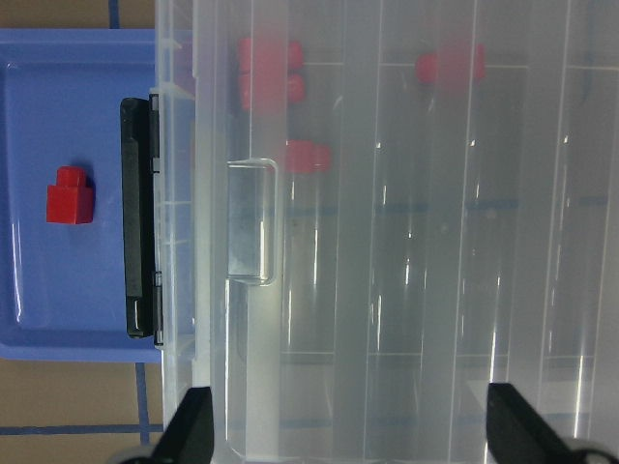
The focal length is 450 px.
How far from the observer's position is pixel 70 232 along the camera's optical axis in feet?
1.535

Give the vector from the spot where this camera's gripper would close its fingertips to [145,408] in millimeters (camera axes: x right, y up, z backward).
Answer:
(-194, -133, -328)

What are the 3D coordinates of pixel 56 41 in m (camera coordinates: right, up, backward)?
(-0.245, 0.185, -0.429)

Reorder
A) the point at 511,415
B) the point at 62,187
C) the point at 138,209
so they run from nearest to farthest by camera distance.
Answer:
the point at 511,415 < the point at 138,209 < the point at 62,187

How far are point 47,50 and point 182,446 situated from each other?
0.458 meters

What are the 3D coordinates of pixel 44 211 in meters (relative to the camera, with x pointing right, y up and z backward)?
(-0.279, 0.024, -0.466)

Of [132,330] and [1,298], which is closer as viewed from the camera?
[132,330]

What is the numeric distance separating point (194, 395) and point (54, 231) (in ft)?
1.341

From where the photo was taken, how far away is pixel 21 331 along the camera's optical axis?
0.474 meters

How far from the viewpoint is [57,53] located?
43.9cm

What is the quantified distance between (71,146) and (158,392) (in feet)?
0.906

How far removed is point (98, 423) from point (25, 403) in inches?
3.23

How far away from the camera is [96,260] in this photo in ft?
1.542

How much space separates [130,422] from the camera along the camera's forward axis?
491 mm

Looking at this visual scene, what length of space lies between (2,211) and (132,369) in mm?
212

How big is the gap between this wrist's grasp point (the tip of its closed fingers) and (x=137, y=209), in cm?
22.4

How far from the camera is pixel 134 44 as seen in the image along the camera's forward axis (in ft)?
1.403

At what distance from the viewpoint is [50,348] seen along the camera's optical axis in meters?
0.461

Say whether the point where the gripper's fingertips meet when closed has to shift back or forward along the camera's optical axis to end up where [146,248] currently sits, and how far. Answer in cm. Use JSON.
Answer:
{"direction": "forward", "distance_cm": 16.4}

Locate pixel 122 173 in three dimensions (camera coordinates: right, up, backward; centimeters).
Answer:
(-13.6, 4.3, -32.1)

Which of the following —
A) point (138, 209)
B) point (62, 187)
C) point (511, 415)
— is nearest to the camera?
point (511, 415)

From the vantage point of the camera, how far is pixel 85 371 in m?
0.483

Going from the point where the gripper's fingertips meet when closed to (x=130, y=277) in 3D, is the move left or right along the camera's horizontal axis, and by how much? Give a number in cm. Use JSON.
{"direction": "left", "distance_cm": 14.5}

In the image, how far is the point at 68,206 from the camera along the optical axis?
435 mm

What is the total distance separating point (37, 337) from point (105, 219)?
145 millimetres

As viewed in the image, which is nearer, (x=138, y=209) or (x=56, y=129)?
(x=138, y=209)

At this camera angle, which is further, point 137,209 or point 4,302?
point 4,302
